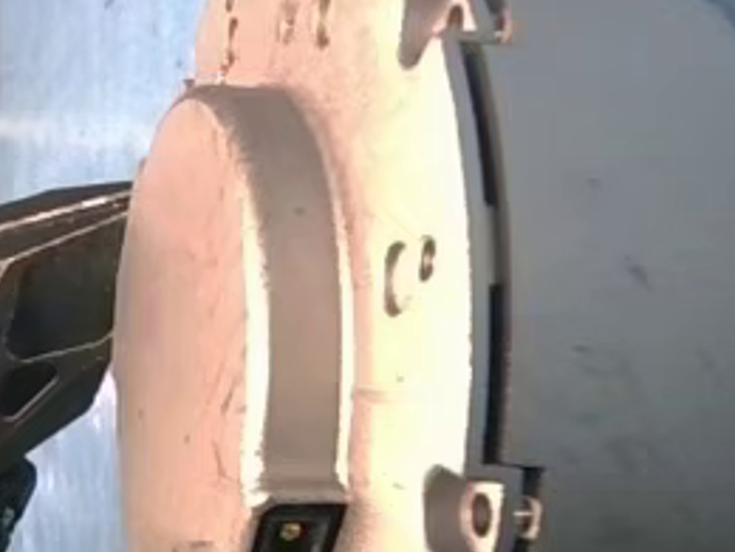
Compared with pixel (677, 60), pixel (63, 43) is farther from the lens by 248 mm.
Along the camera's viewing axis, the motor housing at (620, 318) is 76 mm out.
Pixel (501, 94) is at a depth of 78 mm.
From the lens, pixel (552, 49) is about 82 mm away.
